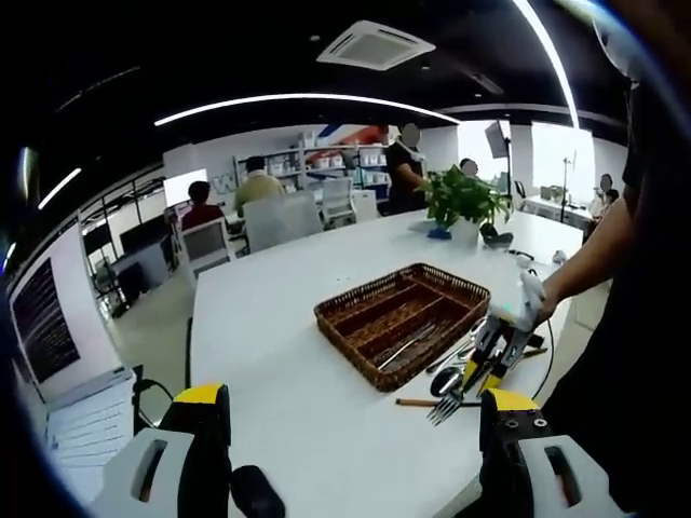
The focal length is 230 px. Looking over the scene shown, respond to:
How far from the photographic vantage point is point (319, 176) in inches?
208.83

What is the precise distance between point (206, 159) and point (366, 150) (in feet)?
13.659

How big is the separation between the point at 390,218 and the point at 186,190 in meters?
2.663

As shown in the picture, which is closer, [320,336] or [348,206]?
[320,336]

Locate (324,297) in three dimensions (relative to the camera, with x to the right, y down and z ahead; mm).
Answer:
(-96, 48, 640)

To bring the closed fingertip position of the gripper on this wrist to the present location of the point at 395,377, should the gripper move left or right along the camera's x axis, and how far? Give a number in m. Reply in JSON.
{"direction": "right", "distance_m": 0.062}

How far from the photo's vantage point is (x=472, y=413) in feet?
0.917

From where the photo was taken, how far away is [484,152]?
4256mm

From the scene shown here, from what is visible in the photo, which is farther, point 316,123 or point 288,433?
point 316,123

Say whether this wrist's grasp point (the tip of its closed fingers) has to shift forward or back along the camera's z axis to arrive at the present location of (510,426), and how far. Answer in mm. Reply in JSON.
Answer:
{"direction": "back", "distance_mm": 68}

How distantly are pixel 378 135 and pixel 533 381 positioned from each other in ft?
22.456

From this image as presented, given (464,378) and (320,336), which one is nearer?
(464,378)

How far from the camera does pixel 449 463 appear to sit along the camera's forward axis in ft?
0.706

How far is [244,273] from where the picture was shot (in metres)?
0.858

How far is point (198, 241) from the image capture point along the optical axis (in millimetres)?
1643

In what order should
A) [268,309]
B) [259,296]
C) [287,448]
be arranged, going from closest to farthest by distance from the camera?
[287,448]
[268,309]
[259,296]

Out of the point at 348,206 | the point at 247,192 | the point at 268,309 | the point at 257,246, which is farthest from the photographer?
the point at 348,206

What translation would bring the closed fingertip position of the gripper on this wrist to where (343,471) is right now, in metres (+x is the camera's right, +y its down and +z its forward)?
(-0.017, 0.205, 0.102)

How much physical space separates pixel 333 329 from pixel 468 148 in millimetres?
6083

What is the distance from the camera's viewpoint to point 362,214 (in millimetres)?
3278

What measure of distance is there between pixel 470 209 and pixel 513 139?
522.0 cm

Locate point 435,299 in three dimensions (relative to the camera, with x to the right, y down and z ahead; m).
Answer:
(0.185, 0.046, 0.523)

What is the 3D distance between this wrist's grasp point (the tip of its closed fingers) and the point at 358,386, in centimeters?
27.3

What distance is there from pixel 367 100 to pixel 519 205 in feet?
11.279

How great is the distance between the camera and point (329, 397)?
346 millimetres

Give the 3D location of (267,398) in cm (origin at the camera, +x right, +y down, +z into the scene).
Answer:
(-16.1, 20.9, 34.1)

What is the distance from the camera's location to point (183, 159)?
3.687 metres
